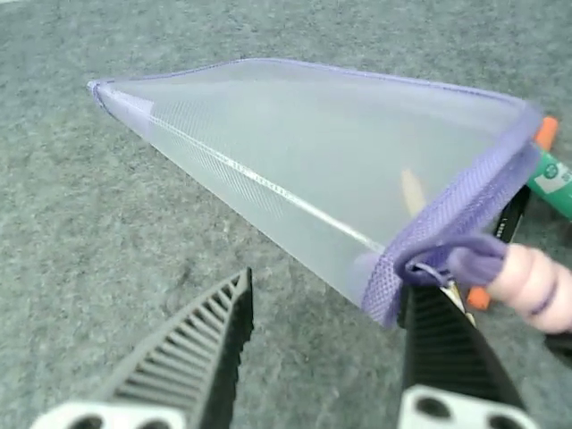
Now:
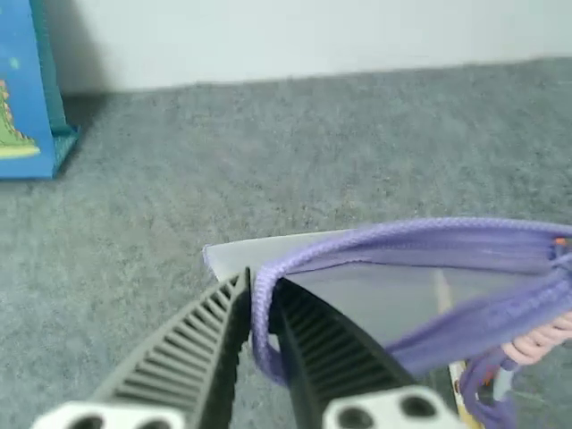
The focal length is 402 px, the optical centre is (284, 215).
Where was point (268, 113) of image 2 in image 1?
[178, 14]
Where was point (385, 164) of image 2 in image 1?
[330, 58]
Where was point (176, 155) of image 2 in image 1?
[58, 72]
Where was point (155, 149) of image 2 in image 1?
[30, 68]
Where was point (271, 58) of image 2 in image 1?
out of view
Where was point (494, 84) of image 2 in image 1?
out of view
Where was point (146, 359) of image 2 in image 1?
on the gripper
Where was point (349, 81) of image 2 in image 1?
out of view
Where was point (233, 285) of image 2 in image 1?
on the gripper
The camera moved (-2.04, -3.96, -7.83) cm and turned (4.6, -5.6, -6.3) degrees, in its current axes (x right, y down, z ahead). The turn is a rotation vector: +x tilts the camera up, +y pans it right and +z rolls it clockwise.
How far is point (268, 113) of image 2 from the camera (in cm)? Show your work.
Match in image 1: (178, 14)
Lens distortion: small
Without the rotation = (178, 14) rotated by (-4.6, 5.6, 6.3) degrees = (242, 48)
Parallax in y = 48 - 113 = -65 px
Pixels from centre = 48 - 215 = -167 px
Depth = (focal length * move down - pixels from centre * move ahead) / parallax = (402 * (-3.96) - (-167) * (-7.83)) / (-65) = (-1591.92 - 1307.61) / (-65) = -2899.53 / (-65) = 44.6 cm
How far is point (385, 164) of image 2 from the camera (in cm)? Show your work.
Match in image 1: (330, 58)
Lens distortion: small
Without the rotation = (330, 58) rotated by (-4.6, 5.6, 6.3) degrees = (384, 100)
Parallax in y = 100 - 164 = -64 px
Pixels from centre = 100 - 215 = -115 px
Depth = (focal length * move down - pixels from centre * move ahead) / parallax = (402 * (-3.96) - (-115) * (-7.83)) / (-64) = (-1591.92 - 900.45) / (-64) = -2492.37 / (-64) = 38.9 cm
